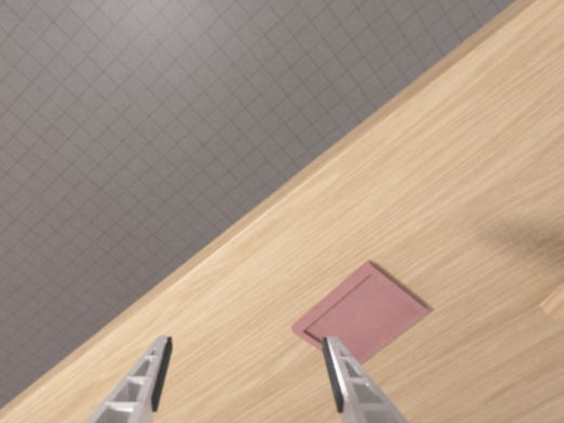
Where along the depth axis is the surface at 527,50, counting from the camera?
About 38.1 cm.

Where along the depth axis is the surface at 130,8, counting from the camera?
About 98.6 cm.

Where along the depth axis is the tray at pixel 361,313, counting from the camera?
About 49.3 cm.

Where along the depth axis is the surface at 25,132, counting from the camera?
About 108.5 cm.

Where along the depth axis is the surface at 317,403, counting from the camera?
About 56.0 cm.

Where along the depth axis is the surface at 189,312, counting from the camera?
About 47.1 cm.

